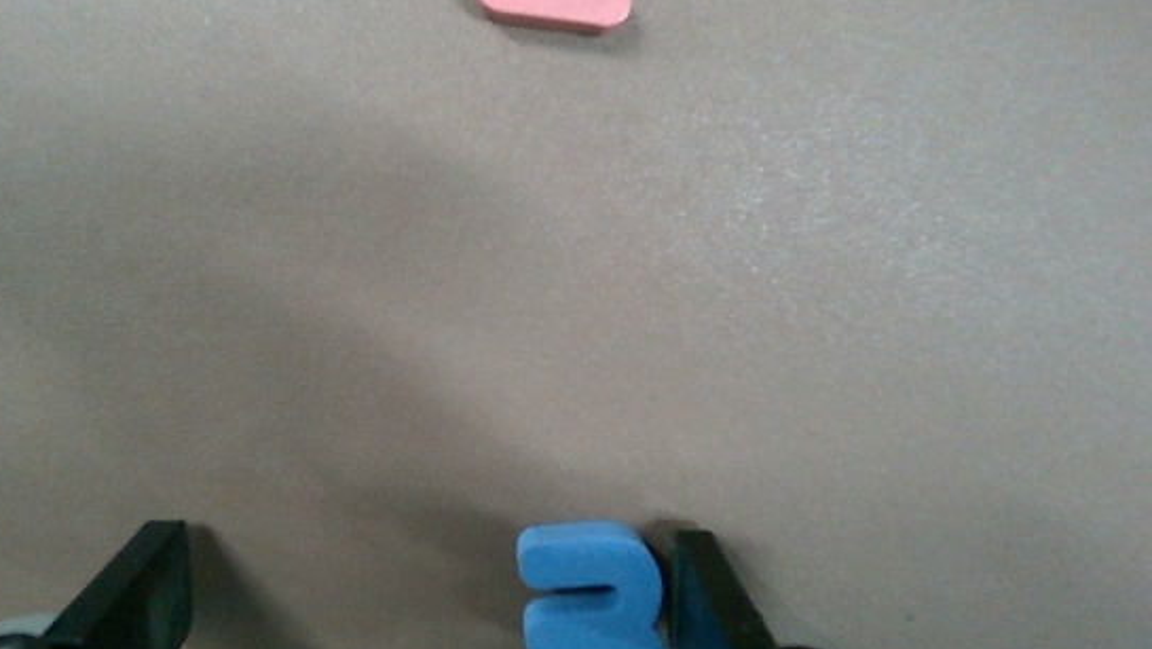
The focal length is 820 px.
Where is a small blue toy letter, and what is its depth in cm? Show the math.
Location: (590, 631)
Endpoints: (524, 637), (653, 626)
Apparent size = √((653 - 524)² + (637 - 626)²) = 129 px
Physical size ≈ 2.2 cm
Distance = focal length · physical size / apparent size = 820 · 2.2 / 129 = 14.0 cm
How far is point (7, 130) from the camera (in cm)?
14.0
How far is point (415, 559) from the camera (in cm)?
14.3
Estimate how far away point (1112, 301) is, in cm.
13.8
